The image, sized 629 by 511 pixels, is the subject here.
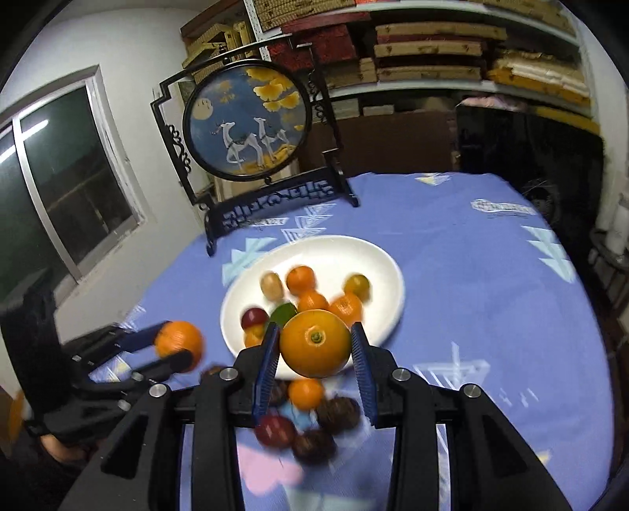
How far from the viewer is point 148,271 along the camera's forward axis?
120.5 cm

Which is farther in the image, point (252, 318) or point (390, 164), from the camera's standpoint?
point (390, 164)

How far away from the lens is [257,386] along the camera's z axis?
75 millimetres

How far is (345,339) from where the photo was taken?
11.2cm

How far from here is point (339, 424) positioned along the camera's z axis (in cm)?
19.5

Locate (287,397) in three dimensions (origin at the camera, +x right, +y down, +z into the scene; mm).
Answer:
(-32, 141, 237)

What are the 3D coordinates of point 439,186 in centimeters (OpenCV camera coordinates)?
(32.1, -21.5, 55.3)

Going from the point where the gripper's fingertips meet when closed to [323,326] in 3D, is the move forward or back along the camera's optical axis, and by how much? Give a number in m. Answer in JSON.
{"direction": "back", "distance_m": 0.019}

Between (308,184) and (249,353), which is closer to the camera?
(249,353)

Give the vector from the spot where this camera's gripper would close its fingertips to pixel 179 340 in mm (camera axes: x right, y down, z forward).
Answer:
(-110, 21, 35)

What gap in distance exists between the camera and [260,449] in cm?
20.0

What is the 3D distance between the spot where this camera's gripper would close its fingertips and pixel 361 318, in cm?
16.7

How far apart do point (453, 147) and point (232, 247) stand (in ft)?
3.668

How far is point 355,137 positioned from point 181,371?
1.276 m

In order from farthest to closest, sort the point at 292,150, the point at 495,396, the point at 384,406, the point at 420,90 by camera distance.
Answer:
the point at 420,90 → the point at 292,150 → the point at 495,396 → the point at 384,406

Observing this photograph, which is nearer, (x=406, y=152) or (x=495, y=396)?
(x=495, y=396)

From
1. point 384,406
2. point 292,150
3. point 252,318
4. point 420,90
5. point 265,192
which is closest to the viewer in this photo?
point 384,406

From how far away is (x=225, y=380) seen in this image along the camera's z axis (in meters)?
0.072

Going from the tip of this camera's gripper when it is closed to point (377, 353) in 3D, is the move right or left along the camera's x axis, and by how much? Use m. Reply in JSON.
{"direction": "right", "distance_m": 0.024}

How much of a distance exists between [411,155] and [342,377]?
1172 millimetres

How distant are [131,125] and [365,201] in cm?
141.9

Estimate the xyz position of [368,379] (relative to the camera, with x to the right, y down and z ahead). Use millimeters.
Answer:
(19, 41, 81)

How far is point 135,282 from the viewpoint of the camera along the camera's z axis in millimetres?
1123

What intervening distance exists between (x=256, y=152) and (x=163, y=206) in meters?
1.101

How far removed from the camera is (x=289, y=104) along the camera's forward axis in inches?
18.41

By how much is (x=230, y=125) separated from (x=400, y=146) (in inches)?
36.06

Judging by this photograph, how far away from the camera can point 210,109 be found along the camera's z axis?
17.12 inches
